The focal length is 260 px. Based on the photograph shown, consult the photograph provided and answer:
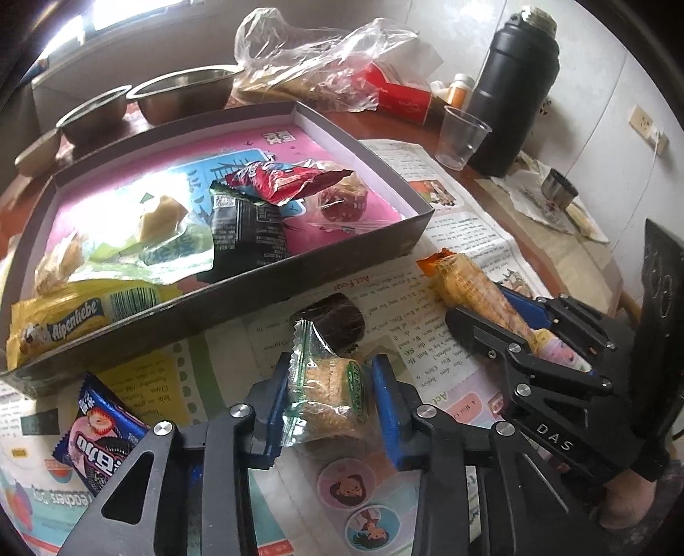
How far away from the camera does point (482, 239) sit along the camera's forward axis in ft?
0.706

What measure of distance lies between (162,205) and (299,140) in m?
0.178

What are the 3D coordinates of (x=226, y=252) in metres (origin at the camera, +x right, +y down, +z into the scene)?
(-0.055, -0.021, 0.123)

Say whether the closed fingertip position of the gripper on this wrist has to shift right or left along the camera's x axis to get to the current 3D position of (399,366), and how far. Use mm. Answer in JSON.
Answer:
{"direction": "right", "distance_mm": 35}

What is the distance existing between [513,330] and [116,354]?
0.723 ft

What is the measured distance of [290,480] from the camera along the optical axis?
0.097m

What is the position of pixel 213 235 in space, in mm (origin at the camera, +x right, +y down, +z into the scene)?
(-64, -30, 125)

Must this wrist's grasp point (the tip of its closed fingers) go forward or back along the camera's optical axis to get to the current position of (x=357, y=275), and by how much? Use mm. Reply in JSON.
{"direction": "forward", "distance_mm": 38}

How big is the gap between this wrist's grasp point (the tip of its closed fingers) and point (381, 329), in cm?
3.5

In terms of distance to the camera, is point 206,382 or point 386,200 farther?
point 386,200

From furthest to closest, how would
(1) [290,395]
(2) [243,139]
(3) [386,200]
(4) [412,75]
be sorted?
(4) [412,75], (2) [243,139], (3) [386,200], (1) [290,395]

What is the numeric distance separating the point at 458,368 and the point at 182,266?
0.528 feet

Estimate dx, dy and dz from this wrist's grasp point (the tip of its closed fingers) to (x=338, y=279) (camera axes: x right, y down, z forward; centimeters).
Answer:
(0.2, -4.3, 3.3)

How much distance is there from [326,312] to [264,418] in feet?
0.192

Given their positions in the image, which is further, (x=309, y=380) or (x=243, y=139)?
(x=243, y=139)

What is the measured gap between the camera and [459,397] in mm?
133

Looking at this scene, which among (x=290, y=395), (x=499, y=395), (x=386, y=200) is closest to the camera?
(x=290, y=395)

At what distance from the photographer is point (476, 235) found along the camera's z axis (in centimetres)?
21.8

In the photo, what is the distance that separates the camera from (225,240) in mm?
125

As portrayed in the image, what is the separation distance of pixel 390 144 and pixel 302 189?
0.253m

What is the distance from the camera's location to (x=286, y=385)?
0.096m

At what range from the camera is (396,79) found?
1.091 ft

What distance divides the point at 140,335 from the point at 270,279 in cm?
7.0

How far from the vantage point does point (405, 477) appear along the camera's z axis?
0.105 meters

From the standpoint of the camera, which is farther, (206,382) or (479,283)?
(479,283)

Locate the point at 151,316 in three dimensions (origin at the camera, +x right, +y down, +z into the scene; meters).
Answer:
(-0.077, 0.010, 0.090)

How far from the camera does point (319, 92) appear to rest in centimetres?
30.3
